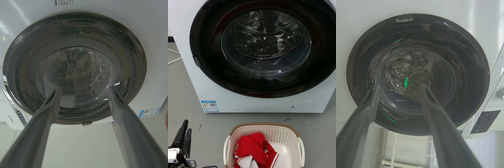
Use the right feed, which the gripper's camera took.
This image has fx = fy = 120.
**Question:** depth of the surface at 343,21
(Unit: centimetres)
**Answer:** 34.4cm

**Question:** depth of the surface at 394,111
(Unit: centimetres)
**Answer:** 53.2cm

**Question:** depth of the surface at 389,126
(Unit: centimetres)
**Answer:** 53.1cm

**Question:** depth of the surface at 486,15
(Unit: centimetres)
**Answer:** 33.4cm

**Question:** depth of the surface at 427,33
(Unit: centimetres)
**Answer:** 33.9cm

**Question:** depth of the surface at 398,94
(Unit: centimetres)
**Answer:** 53.9cm

